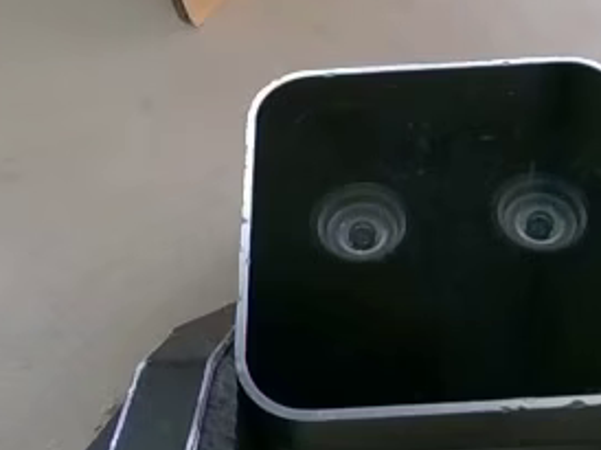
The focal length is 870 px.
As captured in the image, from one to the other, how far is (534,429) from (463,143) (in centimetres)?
3.2

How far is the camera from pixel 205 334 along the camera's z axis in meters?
0.08

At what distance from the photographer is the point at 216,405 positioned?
0.07 metres

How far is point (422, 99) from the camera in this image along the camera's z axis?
0.294ft

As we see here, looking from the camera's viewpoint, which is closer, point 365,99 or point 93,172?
point 365,99

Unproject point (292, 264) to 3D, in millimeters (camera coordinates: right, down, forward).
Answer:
(-1, 4, 85)

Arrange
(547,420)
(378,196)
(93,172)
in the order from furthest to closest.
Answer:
(93,172) → (378,196) → (547,420)

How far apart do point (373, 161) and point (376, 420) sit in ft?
0.10

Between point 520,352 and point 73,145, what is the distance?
0.07 m

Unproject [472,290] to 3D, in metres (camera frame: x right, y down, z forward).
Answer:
(0.017, 0.006, 0.084)

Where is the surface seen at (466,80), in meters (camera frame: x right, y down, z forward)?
(0.017, -0.015, 0.089)

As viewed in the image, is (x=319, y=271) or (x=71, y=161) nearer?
(x=319, y=271)

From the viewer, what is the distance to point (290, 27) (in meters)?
0.13

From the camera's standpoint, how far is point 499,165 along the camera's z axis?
0.300 feet

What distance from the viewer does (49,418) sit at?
99mm

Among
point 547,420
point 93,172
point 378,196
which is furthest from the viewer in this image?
point 93,172

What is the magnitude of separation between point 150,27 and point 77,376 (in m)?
0.06

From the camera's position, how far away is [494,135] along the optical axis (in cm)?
9.1

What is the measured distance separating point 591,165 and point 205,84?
0.06 meters

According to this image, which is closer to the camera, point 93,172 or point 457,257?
point 457,257

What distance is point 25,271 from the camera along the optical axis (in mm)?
111

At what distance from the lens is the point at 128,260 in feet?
0.36

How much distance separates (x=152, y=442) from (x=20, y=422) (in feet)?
0.13
